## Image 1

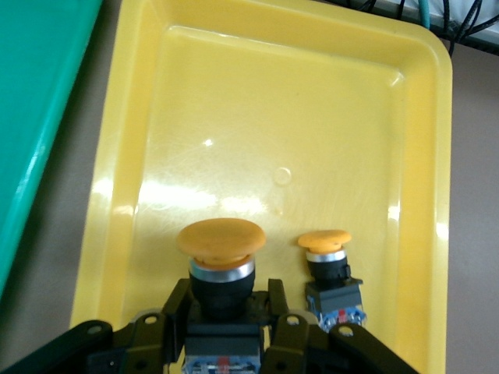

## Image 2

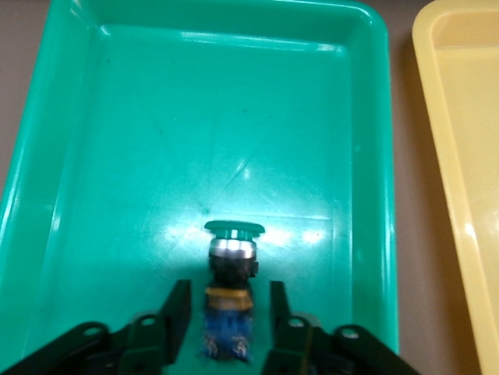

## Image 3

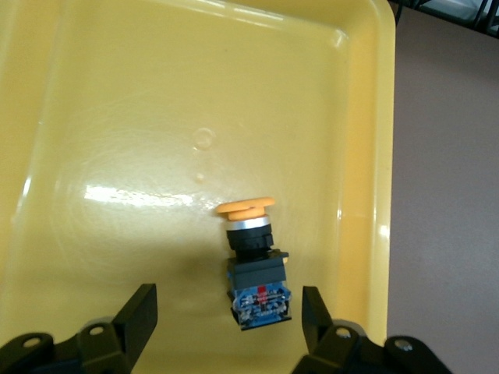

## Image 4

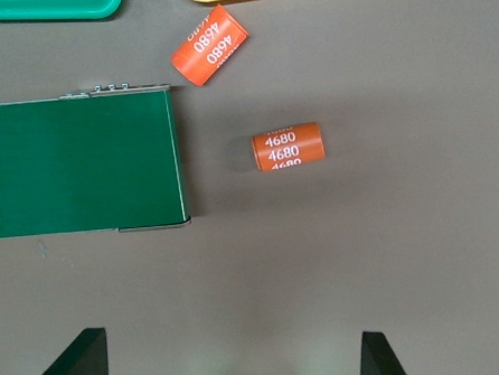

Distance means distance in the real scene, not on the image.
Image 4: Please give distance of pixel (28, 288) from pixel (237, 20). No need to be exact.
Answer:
463 millimetres.
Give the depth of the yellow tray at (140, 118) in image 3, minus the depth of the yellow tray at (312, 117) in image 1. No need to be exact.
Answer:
-47 millimetres.
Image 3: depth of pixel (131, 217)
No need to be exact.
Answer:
200 millimetres.
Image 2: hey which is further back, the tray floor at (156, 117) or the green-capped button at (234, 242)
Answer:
The tray floor.
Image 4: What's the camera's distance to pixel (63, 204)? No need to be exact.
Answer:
492 millimetres.
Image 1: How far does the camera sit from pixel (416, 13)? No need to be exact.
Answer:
306 millimetres.
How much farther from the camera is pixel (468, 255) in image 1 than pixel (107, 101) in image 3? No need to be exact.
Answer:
68 millimetres.
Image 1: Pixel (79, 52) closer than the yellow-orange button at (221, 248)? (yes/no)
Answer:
No.
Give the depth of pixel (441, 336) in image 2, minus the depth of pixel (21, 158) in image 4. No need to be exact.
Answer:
-267 millimetres.
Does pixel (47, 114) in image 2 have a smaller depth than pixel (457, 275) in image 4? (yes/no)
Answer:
Yes.
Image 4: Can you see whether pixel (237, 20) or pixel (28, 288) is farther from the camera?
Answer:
Pixel (28, 288).
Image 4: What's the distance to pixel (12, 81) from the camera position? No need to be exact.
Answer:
515 millimetres.
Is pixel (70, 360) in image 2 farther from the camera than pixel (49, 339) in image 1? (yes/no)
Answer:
No.
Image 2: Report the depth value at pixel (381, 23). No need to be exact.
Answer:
229 millimetres.
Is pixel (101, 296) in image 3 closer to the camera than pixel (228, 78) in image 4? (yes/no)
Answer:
Yes.
